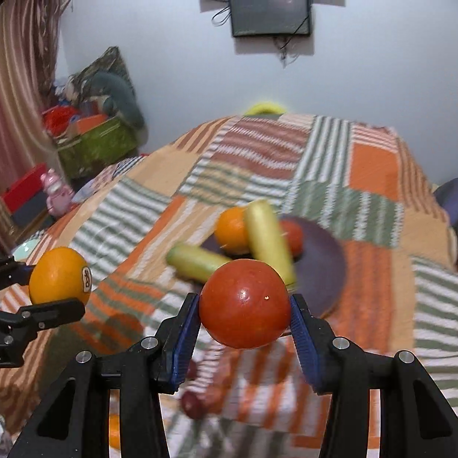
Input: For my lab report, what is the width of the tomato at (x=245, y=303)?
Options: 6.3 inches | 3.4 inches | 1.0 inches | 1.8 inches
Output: 1.8 inches
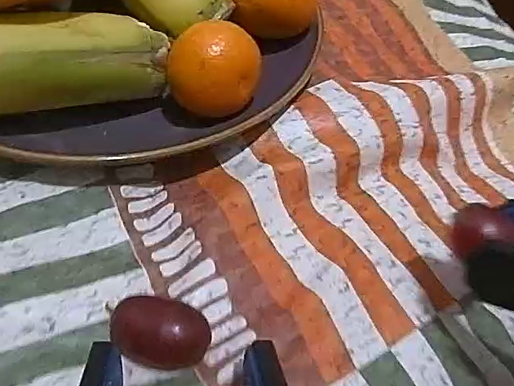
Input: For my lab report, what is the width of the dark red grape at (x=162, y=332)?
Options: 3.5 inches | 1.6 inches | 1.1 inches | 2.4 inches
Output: 1.1 inches
